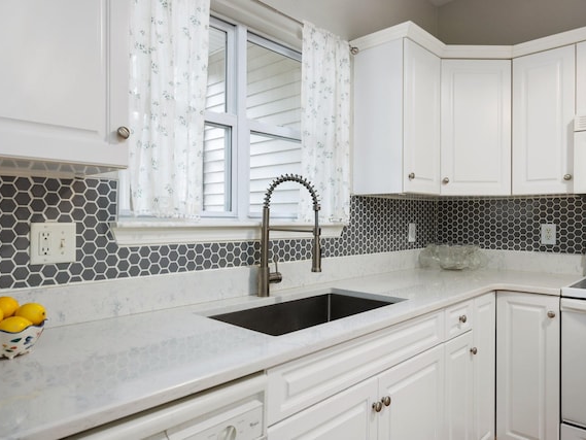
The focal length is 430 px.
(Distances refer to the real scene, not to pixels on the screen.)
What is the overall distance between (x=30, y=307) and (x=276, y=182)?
3.24 ft

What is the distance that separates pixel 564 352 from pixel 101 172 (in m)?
2.13

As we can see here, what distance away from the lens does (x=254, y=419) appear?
999mm

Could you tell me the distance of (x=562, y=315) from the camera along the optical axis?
200 centimetres

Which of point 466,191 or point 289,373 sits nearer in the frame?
point 289,373

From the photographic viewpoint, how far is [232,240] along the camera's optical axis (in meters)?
1.76

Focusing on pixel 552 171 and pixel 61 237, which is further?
pixel 552 171

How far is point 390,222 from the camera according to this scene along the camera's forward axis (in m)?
2.65

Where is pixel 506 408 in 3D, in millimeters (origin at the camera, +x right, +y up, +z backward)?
(1096, -969, -2174)

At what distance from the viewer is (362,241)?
242 cm

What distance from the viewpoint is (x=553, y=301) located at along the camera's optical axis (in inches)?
79.5

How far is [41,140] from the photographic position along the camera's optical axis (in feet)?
3.12

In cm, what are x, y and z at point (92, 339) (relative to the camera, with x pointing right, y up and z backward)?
(-53, -32, -114)

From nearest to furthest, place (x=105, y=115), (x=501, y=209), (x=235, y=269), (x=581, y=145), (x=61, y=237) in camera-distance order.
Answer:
(x=105, y=115)
(x=61, y=237)
(x=235, y=269)
(x=581, y=145)
(x=501, y=209)

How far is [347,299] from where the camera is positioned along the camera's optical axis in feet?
6.29

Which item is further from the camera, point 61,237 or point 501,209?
point 501,209

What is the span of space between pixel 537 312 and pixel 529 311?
0.11 feet

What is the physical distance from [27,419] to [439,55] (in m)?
2.51

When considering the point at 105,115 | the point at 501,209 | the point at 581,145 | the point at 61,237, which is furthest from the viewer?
the point at 501,209

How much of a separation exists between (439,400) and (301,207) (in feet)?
3.37

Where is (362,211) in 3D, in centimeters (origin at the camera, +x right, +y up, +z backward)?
(40, 5, -243)

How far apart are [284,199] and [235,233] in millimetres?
515

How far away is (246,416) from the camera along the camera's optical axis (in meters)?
0.98
